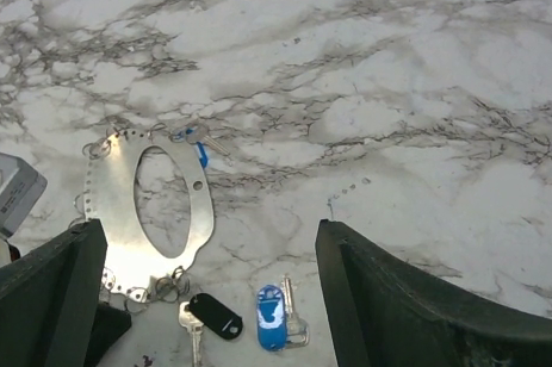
Is the bare metal key near (187, 319) too far for the gripper's fingertips, given they can travel 20 cm at most? (yes/no)

Yes

Quick one: in the image, is the blue-tagged key near (272, 310) right of the bare metal key near (187, 319) or left of it?

Right

In image coordinates, is the end effector's position left of the perforated half-round metal plate near (136, 265)? (yes/no)

No

If the gripper were moved 5 cm forward, would its fingertips stop short of the blue-tagged key near (272, 310)? (yes/no)

Yes

